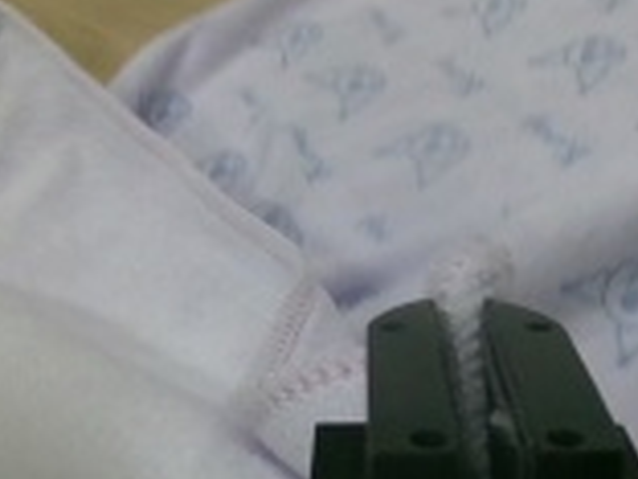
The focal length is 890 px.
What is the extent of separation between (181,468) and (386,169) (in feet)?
0.408

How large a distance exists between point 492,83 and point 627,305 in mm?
105

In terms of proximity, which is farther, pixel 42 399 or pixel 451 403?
pixel 42 399

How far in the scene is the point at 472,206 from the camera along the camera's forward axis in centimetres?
25.2

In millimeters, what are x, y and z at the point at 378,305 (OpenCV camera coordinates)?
(16, 18, 235)

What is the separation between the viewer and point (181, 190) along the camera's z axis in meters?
0.279

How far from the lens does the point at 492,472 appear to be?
0.085 meters

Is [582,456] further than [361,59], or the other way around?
[361,59]

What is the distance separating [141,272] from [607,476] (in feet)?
0.649

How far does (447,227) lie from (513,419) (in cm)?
16.7

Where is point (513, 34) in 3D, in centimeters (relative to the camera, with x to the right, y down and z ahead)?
(6.7, -7.0, 30.9)

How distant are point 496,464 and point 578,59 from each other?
8.97 inches

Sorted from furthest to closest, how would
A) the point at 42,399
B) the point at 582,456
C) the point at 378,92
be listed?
1. the point at 378,92
2. the point at 42,399
3. the point at 582,456

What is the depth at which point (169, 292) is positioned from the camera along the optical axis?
9.74 inches

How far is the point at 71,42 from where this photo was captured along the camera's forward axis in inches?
16.83

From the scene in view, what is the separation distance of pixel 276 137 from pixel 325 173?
0.108 ft

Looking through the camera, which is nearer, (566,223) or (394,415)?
(394,415)

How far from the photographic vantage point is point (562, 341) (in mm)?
100

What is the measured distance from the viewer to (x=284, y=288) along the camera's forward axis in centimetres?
23.3

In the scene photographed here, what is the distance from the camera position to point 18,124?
1.068ft

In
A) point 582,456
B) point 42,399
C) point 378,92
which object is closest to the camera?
point 582,456

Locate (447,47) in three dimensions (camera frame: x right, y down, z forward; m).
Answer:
(0.046, -0.067, 0.316)

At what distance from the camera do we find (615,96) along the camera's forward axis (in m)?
0.268
